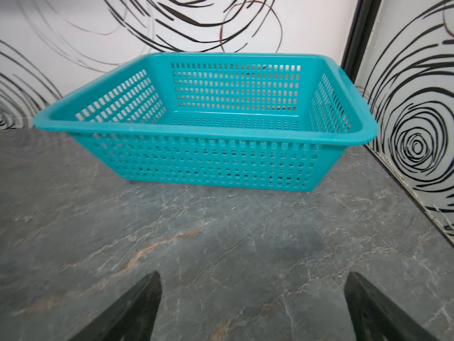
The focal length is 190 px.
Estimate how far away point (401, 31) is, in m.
0.31
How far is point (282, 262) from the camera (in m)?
0.20
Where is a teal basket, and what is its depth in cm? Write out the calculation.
Pixel: (204, 136)
Endpoints: (34, 116), (377, 124)
Apparent span = √((377 - 34)² + (124 - 116)²) = 343 px
Real span ≈ 34.9 cm
Depth = focal length · real span / apparent span = 190 · 34.9 / 343 = 19.3 cm
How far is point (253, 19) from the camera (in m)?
0.36
